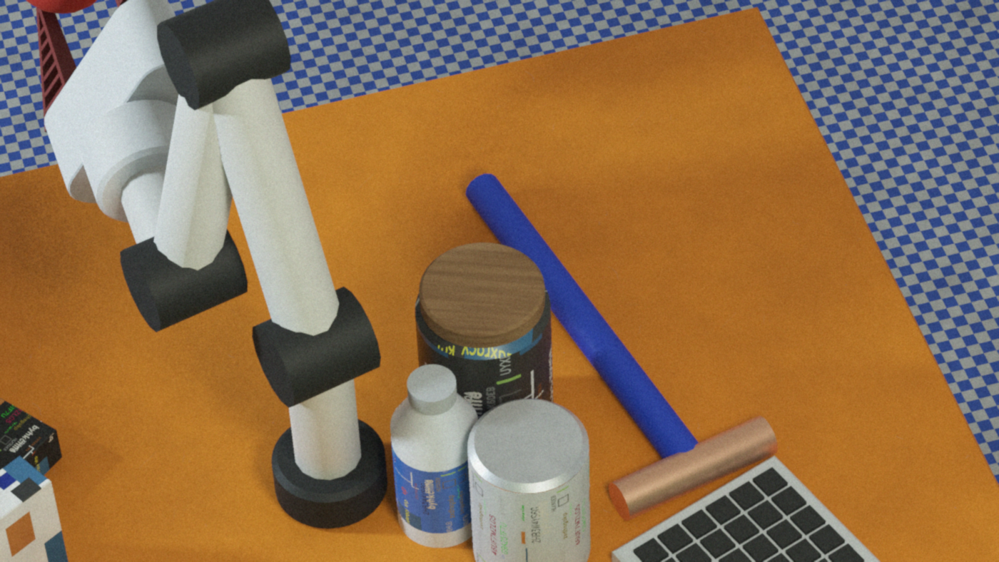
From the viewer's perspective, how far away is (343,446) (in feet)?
6.64

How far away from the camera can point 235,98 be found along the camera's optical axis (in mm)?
1886

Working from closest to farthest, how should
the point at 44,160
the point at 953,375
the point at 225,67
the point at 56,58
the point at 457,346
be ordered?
the point at 225,67 < the point at 457,346 < the point at 56,58 < the point at 953,375 < the point at 44,160

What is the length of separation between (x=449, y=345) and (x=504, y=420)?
0.06 m

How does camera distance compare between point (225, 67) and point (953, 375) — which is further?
point (953, 375)

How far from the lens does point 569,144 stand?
228.2 centimetres

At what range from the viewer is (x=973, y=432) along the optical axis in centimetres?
305.9

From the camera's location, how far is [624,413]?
6.944 ft

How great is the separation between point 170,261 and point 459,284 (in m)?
0.18

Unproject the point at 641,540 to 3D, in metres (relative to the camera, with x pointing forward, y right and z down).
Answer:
(2.029, 0.089, 0.163)

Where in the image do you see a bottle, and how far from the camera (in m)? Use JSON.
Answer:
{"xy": [433, 458], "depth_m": 1.980}

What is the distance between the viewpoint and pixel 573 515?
1.98 metres

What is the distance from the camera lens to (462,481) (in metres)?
2.00

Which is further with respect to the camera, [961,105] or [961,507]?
[961,105]

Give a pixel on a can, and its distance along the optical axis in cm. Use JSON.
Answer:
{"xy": [529, 484], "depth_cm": 194.0}

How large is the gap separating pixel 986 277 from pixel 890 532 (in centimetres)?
118.0

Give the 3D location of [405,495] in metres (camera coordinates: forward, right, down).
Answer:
(2.020, -0.059, 0.134)

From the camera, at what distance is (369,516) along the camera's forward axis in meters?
2.06

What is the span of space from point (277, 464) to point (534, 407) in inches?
7.20
